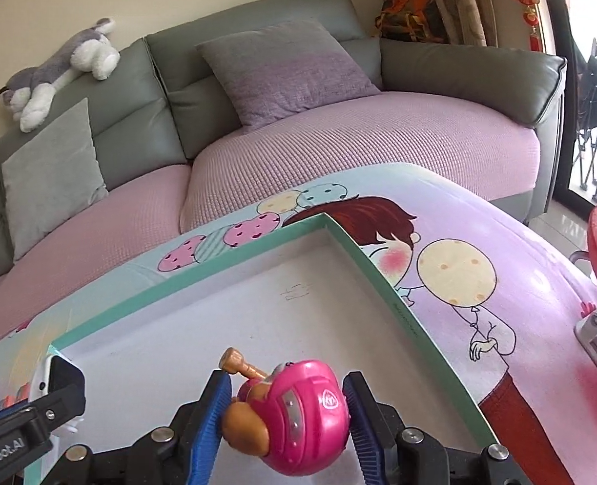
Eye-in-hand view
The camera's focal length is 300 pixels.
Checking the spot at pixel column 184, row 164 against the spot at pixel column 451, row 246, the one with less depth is the spot at pixel column 451, row 246.
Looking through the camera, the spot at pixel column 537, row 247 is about nineteen centimetres away.
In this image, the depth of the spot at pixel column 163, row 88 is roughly eighty-seven centimetres.
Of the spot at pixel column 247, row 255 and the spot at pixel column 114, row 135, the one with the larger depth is the spot at pixel column 114, row 135.
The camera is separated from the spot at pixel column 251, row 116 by seventy-two centimetres.
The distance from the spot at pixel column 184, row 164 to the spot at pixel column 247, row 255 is seventy-seven centimetres.
